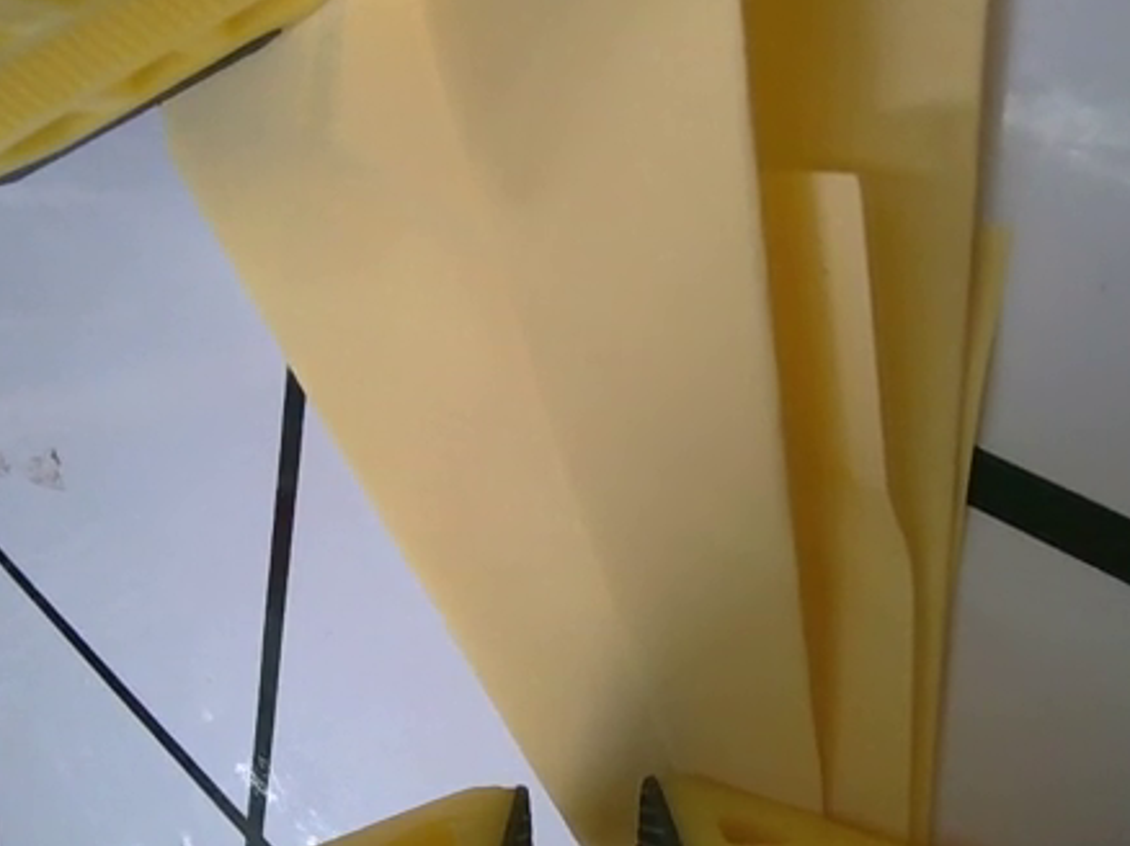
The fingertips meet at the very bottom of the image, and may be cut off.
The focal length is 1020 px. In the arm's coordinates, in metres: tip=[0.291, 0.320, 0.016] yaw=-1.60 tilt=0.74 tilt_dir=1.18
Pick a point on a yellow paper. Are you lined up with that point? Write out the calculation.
Yellow paper: at (475, 189)
Going straight down, the gripper lands at: (630, 808)
Gap right in the image ≈ -0.015 m
Gap up in the image ≈ 0.058 m
Image right, in the arm's axes = (cos(yaw), sin(yaw)) = (cos(-1.60), sin(-1.60)) = (-0.029, -1.000)
Image up, in the arm's axes = (-sin(yaw), cos(yaw)) = (1.000, -0.029)
Move = gap right · image right + gap up · image up = -0.015 · (-0.029, -1.000) + 0.058 · (1.000, -0.029) = (0.058, 0.013) m
Target = tip + move = (0.291, 0.320) + (0.058, 0.013) = (0.349, 0.333) m
Length of the move = √(0.058² + 0.013²) = 0.059 m
Lined up (within 0.02 m)? 0.059 ≥ 0.02, so no
